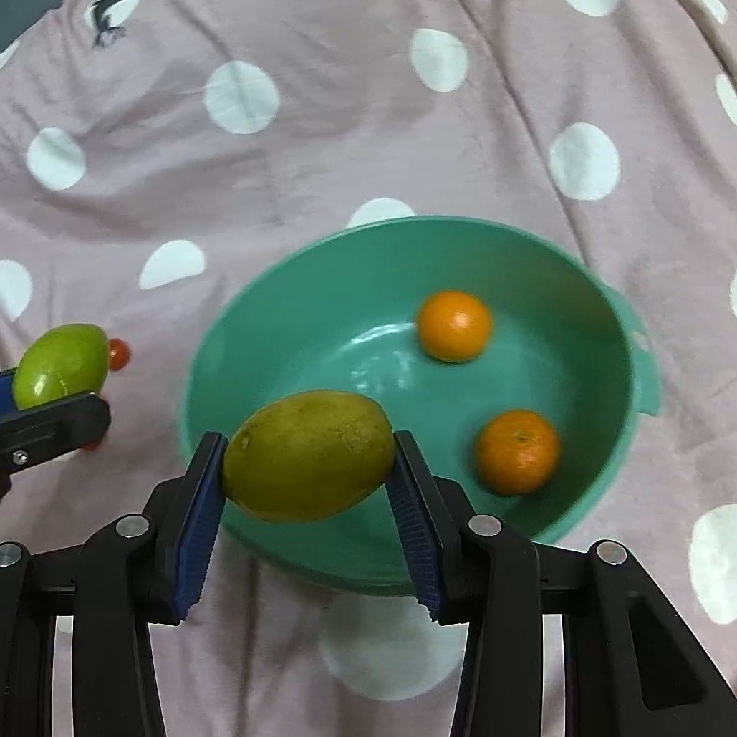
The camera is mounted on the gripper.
Q: in this photo, which way does the orange fruit at <516, 450> have to slide to end up at the green bowl at <329, 317>: right or left?
A: left
Q: Would the gripper, opening to 0.02 meters, be too small for the duller green fruit at <312, 453>?
A: yep
Q: Getting the orange fruit at <516, 450> to the duller green fruit at <312, 453> means moving it which way on screen, right or left?
A: left
Q: In the image, to move the orange fruit at <516, 450> to the green bowl at <329, 317>, is the direction down or up?
A: up
Q: From where the camera sits, is the duller green fruit at <312, 453> closer or farther than the orange fruit at <516, 450>?
A: closer
